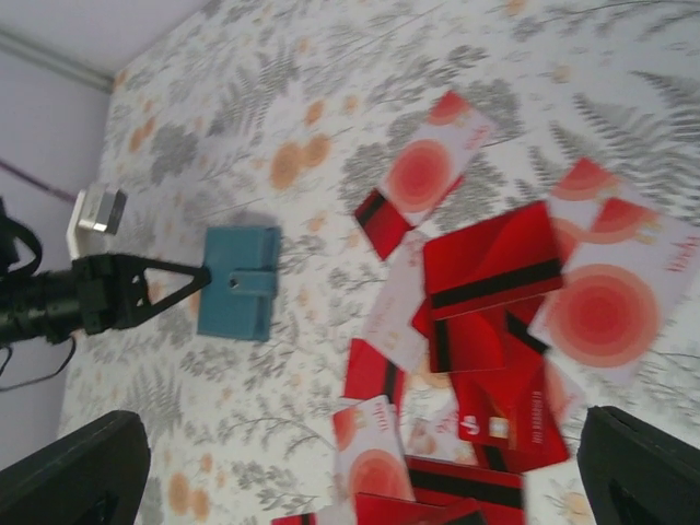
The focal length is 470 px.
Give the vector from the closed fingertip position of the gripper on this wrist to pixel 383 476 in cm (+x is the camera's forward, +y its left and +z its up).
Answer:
(21.6, -1.9, -10.8)

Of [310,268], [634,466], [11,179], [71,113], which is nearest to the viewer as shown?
[634,466]

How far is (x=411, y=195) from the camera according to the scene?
337 mm

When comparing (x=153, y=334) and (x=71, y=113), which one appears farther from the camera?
(x=71, y=113)

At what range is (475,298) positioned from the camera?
28.8 cm

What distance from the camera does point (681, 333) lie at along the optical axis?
0.22 metres

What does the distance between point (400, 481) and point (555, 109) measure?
9.87 inches

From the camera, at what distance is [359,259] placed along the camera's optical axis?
361 millimetres

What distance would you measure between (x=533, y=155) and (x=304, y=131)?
22.1 cm

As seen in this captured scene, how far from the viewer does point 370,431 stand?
324 millimetres

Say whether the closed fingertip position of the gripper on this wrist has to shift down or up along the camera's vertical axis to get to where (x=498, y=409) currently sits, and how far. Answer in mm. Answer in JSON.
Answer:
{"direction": "down", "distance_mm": 50}

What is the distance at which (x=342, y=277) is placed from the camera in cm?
37.0

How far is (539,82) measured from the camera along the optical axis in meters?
0.29

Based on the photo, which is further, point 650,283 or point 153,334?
point 153,334

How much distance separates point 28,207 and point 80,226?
0.41 meters

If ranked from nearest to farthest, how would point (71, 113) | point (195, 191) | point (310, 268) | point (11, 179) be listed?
point (310, 268), point (195, 191), point (11, 179), point (71, 113)

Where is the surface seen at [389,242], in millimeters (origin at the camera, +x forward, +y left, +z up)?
(344, -29, 15)

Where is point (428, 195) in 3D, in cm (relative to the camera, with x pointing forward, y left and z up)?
(32.7, -5.5, 4.7)

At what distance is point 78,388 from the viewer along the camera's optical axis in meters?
0.68

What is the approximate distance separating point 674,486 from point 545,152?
242 mm

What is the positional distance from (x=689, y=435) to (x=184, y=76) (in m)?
0.64

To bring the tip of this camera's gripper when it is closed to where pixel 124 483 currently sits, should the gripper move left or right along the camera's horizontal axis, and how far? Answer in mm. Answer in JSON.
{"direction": "left", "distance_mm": 46}

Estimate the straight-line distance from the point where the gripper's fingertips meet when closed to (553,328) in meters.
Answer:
0.19

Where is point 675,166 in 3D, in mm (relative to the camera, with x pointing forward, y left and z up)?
(231, -163, 48)

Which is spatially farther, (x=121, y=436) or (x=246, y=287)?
(x=246, y=287)

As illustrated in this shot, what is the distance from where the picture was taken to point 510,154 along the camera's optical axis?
0.29 metres

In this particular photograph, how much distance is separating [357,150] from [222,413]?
0.893ft
